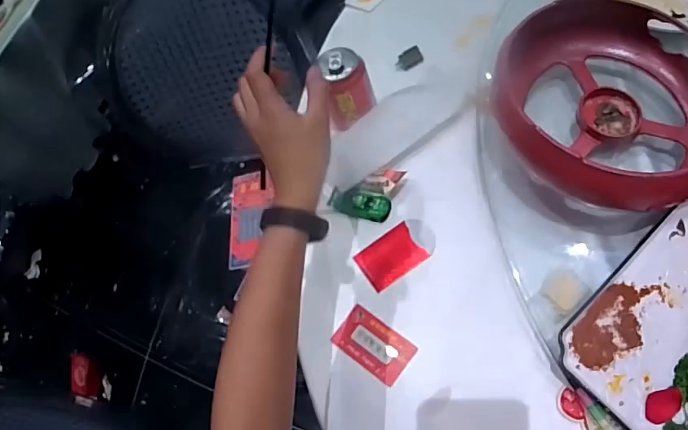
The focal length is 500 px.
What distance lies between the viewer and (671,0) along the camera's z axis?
0.603m

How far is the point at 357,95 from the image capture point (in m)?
0.606

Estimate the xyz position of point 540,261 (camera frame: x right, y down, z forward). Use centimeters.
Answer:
(21.8, 4.9, 52.8)

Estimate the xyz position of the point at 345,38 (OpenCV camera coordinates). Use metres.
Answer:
(-0.012, -0.278, 0.760)

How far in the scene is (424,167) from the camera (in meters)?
0.612

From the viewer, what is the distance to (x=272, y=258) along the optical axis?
40.5cm

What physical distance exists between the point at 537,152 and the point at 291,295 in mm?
275

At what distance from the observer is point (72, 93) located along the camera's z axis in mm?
1553

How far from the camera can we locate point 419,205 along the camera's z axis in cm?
59.9

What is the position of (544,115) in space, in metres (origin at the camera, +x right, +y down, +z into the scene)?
(0.248, -0.137, 0.604)

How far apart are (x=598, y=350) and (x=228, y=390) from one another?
1.154ft

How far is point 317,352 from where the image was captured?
0.566 m

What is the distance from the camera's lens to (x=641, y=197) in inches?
17.20

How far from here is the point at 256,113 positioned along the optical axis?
427 millimetres
